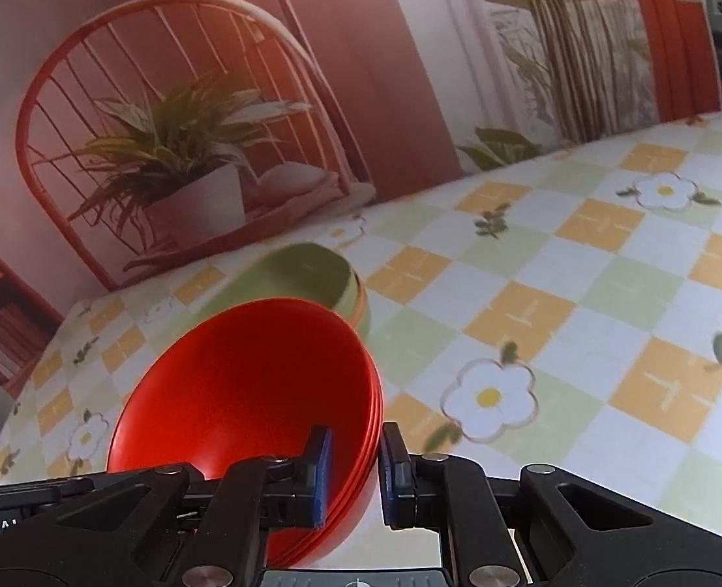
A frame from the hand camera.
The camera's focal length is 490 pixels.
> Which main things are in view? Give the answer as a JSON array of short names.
["red bowls", "green bowl", "checked flower tablecloth", "chair", "potted plant", "curtain", "robot gripper"]
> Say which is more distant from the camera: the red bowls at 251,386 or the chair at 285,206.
chair
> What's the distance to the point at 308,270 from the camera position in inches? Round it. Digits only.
15
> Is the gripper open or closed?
Nearly closed, on the bowl's rim
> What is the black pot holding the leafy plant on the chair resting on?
The pot is white, not black; it rests on the chair's seat.
